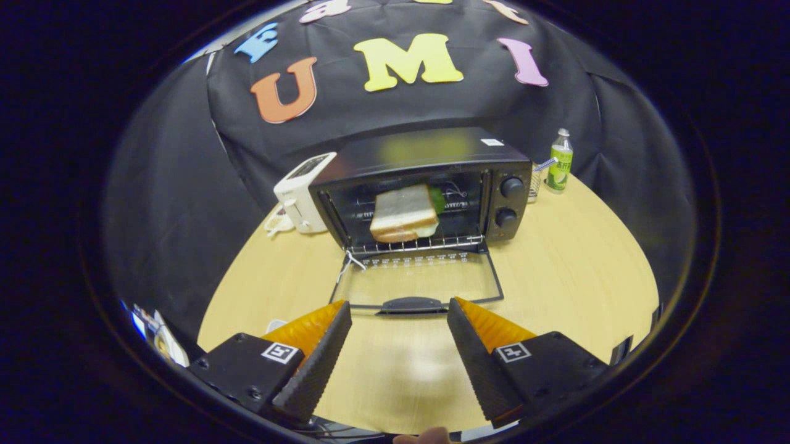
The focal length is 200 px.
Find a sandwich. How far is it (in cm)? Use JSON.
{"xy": [403, 214], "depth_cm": 29.2}
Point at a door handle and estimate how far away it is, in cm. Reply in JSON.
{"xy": [411, 304], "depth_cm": 27.4}
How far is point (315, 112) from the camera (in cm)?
54.3
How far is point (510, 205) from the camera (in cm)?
27.3
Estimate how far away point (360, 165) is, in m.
0.280
